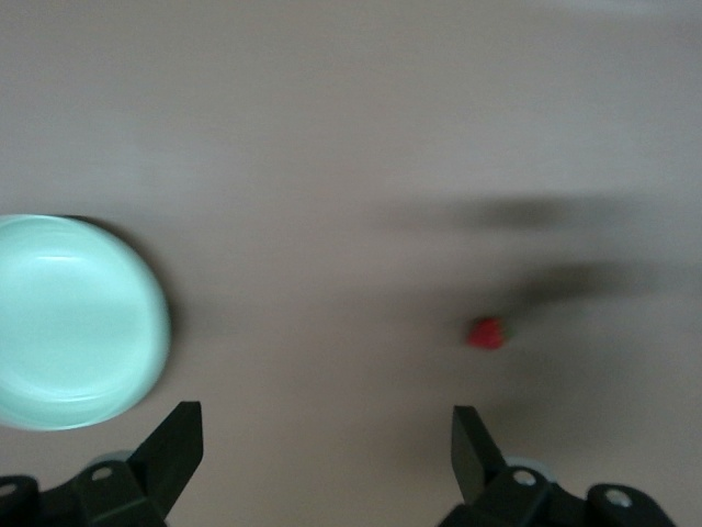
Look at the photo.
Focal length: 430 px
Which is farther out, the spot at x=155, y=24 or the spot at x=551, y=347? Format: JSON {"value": "spot at x=551, y=347"}
